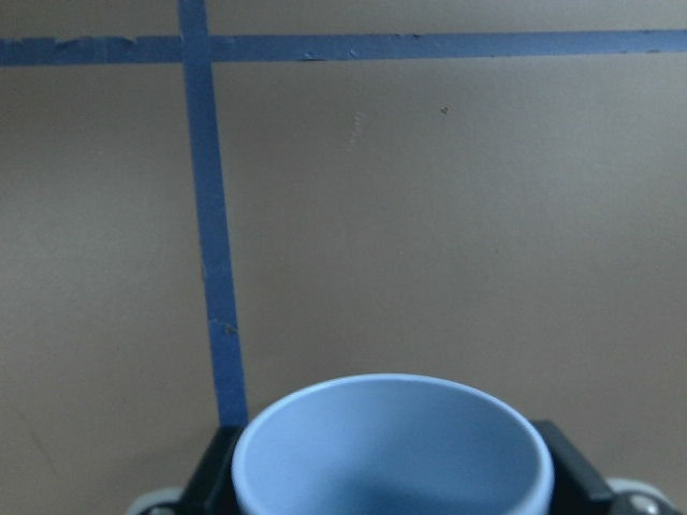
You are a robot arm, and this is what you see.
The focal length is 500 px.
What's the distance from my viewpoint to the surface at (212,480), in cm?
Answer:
About 11.7 cm
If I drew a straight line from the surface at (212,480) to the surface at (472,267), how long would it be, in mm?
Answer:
About 123 mm
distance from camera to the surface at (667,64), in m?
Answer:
About 0.217 m
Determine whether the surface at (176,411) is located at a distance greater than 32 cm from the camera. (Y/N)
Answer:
N
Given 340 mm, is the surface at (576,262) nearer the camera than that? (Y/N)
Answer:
Y
